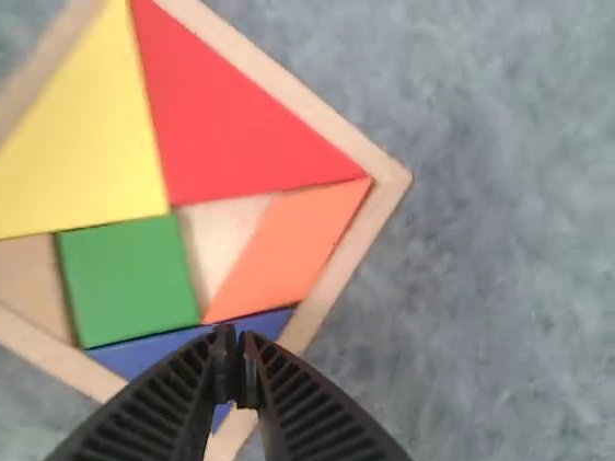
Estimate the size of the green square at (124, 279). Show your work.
Actual span: about 3.7 cm
Edges: (67, 292), (187, 266)
Span in pixels = sqrt((187 - 67)^2 + (292 - 266)^2) = 123 px
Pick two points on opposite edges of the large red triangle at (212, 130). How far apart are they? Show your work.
Actual span: about 4.5 cm
Edges: (167, 188), (252, 82)
Span in pixels = sqrt((252 - 167)^2 + (188 - 82)^2) = 136 px
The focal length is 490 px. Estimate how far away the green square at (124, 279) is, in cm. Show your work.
Distance from the camera = focal length * actual span / span in pixels = 490 * 3.7 / 123 = 14.7 cm
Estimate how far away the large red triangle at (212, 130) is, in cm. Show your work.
Distance from the camera = focal length * actual span / span in pixels = 490 * 4.5 / 136 = 16.2 cm
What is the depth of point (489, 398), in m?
0.192
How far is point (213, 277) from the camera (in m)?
0.164
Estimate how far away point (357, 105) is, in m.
0.180
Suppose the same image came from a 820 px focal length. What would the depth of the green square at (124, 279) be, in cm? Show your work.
Distance from the camera = focal length * actual span / span in pixels = 820 * 3.7 / 123 = 24.7 cm
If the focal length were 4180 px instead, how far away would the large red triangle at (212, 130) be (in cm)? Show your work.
Distance from the camera = focal length * actual span / span in pixels = 4180 * 4.5 / 136 = 138.3 cm
